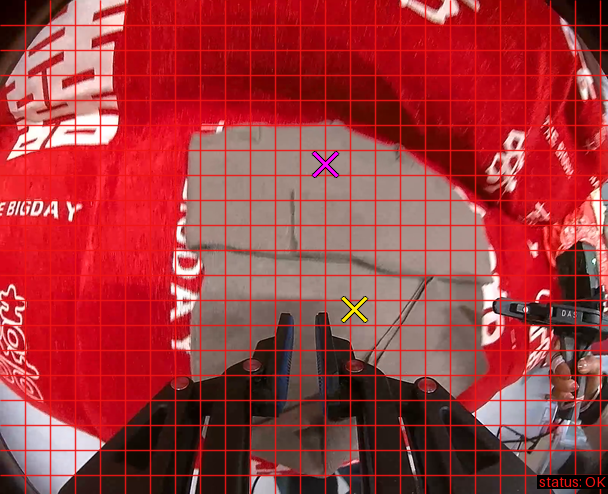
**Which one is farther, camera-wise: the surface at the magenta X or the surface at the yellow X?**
surface at the magenta X

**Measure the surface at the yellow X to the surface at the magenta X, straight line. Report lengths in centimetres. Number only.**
19.0

